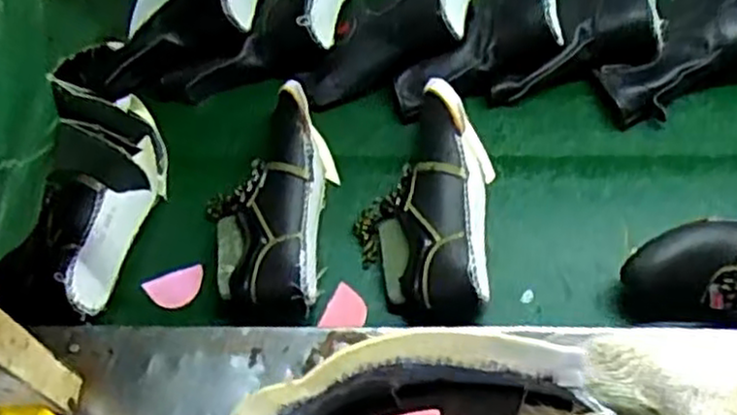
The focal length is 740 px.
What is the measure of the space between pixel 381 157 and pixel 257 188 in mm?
180

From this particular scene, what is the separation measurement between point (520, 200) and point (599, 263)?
13.2 centimetres

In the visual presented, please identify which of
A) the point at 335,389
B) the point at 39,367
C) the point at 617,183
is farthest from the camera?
the point at 617,183

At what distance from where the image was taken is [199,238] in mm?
944

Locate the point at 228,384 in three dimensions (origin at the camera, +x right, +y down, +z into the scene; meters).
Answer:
(-0.142, 0.180, 0.756)

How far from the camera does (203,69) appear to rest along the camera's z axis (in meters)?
1.03

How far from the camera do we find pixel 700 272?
31.69 inches

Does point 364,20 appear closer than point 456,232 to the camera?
No

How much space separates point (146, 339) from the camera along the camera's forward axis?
0.79 m

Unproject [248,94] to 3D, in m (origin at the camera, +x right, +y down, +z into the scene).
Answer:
(-0.164, -0.155, 1.021)

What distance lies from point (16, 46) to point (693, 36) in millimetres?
836

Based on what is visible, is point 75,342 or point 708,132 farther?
point 708,132

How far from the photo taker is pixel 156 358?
0.78 meters

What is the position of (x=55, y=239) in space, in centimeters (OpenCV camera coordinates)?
(-34.8, 3.6, 83.0)

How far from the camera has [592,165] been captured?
37.38 inches

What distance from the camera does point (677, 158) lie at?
952mm

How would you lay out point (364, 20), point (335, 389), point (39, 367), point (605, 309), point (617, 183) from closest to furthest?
point (335, 389), point (39, 367), point (605, 309), point (617, 183), point (364, 20)

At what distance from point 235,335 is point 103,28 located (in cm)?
33.4

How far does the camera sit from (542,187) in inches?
37.25

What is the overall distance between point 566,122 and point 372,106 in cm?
26.0

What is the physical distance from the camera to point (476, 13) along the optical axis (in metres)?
1.03

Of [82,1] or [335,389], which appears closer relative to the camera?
[335,389]

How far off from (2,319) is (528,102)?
68.8 centimetres
